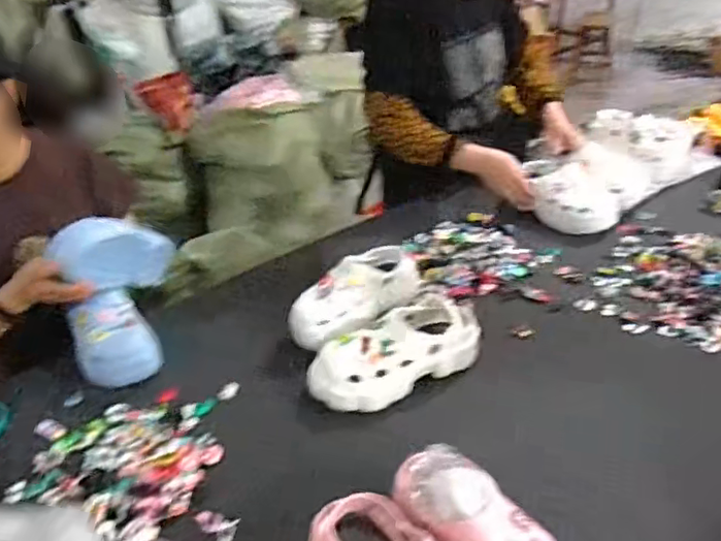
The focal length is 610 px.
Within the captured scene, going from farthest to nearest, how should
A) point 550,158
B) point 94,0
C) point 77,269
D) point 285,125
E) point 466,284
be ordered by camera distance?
1. point 94,0
2. point 285,125
3. point 550,158
4. point 466,284
5. point 77,269

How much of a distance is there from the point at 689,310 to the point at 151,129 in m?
1.918

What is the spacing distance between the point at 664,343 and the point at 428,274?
411 mm

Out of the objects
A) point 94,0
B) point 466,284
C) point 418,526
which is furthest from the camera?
point 94,0

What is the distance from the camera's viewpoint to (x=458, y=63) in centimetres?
129.2

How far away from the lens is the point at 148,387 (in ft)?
3.218

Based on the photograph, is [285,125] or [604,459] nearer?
[604,459]

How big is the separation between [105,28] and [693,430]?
2.580 metres

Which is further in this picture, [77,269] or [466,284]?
[466,284]

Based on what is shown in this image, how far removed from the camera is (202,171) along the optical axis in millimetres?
2197

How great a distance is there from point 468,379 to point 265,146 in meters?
1.382

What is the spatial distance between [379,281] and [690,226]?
723 millimetres

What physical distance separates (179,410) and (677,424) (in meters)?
0.768

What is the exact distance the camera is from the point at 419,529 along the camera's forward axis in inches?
26.48

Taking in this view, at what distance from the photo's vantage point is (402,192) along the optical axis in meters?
1.543

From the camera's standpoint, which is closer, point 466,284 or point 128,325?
point 128,325

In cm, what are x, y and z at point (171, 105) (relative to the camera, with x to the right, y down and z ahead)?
(-75.7, -66.0, 243.9)

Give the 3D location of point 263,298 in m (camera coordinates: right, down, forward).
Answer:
(-0.184, 0.054, 1.154)

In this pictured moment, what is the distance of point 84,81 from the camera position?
251.1cm

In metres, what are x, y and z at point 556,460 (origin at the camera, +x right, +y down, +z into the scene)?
(0.311, 0.302, 0.968)

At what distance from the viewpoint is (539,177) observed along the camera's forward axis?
4.283 feet

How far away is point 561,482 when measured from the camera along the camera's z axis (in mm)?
959

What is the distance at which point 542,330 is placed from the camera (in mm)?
1038
